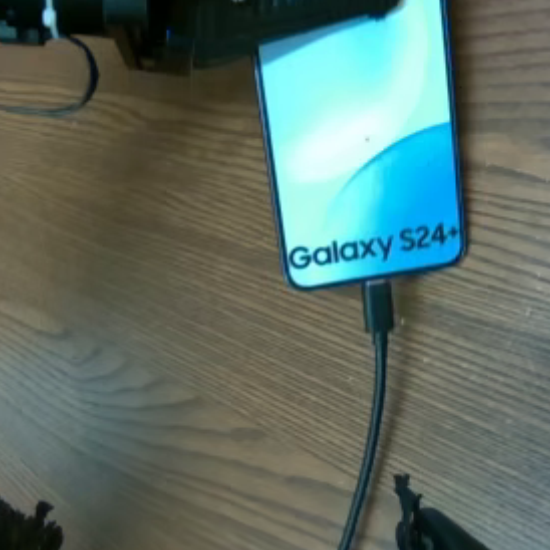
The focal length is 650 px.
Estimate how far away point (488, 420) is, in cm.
26.6
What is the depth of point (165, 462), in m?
0.395
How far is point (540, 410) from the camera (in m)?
0.252
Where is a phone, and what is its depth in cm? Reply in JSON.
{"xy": [358, 75], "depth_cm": 24.6}
